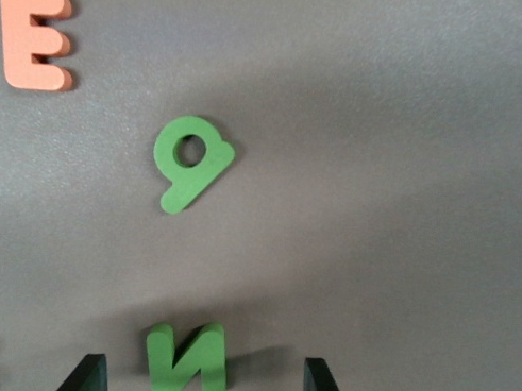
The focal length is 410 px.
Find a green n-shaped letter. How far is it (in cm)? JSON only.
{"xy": [171, 372], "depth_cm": 16.2}
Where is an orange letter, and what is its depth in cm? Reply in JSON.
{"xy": [30, 41], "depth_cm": 13.4}
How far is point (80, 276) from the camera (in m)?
0.160
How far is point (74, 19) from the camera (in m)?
0.138
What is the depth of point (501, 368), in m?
0.167
